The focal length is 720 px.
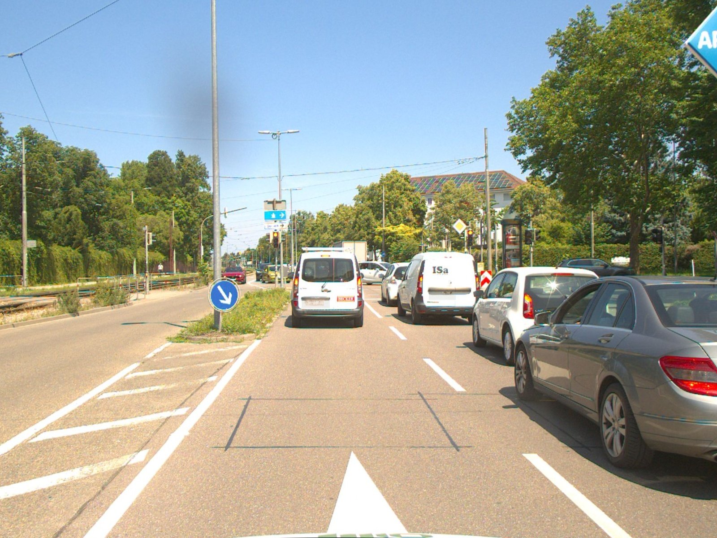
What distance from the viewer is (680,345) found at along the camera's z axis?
5122 millimetres

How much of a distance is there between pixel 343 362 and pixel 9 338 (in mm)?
9130

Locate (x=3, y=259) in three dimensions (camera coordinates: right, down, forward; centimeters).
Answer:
(-2465, -64, 4954)

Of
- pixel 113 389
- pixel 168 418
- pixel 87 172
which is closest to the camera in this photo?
pixel 168 418

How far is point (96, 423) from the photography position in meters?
6.93

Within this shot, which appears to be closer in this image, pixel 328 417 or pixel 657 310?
pixel 657 310

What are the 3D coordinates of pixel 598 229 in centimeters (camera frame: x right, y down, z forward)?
(2385, -376, 7258)

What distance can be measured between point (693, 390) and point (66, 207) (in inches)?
2781

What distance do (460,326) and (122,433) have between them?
12125mm

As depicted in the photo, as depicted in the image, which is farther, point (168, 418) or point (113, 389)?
point (113, 389)

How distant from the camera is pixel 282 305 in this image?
2506cm

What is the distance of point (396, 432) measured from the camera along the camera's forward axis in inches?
263

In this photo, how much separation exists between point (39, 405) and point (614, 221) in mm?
71062

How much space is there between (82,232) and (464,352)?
6106 centimetres

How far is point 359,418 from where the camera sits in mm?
7260

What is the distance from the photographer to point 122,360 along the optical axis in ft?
38.2

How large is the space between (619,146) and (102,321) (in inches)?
1496

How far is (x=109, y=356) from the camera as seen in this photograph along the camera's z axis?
40.4ft

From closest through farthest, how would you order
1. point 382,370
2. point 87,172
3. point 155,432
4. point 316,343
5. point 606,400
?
point 606,400 < point 155,432 < point 382,370 < point 316,343 < point 87,172

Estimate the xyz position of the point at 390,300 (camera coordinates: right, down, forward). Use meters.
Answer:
(1.17, 1.06, 25.99)

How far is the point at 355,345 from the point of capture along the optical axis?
13.5 m

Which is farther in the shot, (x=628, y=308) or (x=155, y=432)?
(x=155, y=432)

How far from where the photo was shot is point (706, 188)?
96.9ft
